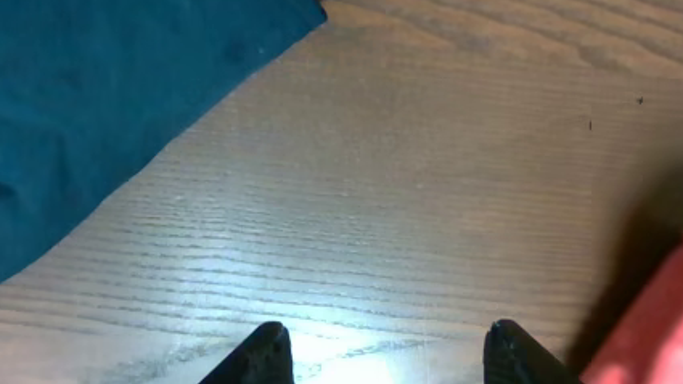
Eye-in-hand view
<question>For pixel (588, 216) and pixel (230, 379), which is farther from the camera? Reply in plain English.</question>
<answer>In this photo, of pixel (588, 216) and pixel (230, 379), the more distant one is pixel (588, 216).</answer>
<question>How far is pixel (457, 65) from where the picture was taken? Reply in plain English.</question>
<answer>Looking through the camera, pixel (457, 65) is about 303 mm away.</answer>
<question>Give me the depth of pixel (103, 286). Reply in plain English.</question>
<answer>Along the camera's viewing axis, pixel (103, 286) is 308 mm out.</answer>
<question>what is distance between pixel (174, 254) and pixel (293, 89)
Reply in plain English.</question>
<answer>From pixel (174, 254) to pixel (293, 89) it is 116 mm.</answer>
